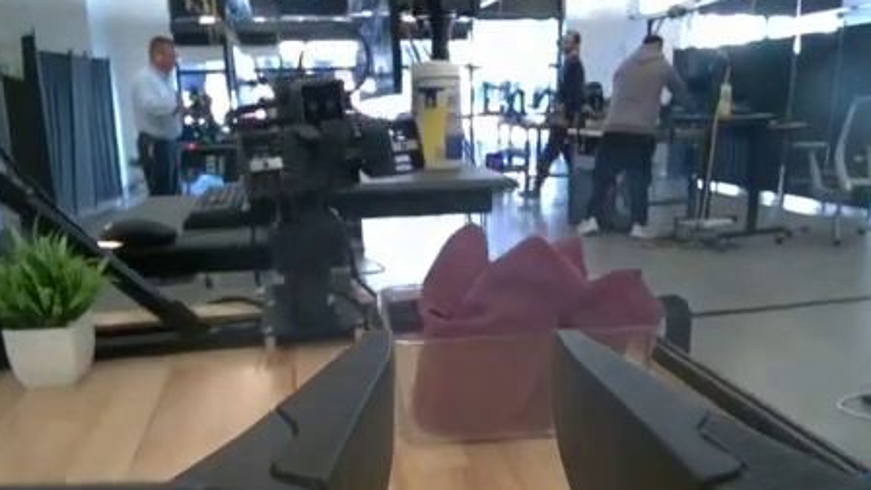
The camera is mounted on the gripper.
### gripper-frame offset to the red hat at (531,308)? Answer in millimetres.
80 millimeters to the right / 172 millimeters down / 371 millimeters forward.

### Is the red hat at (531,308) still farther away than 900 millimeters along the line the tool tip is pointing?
No.

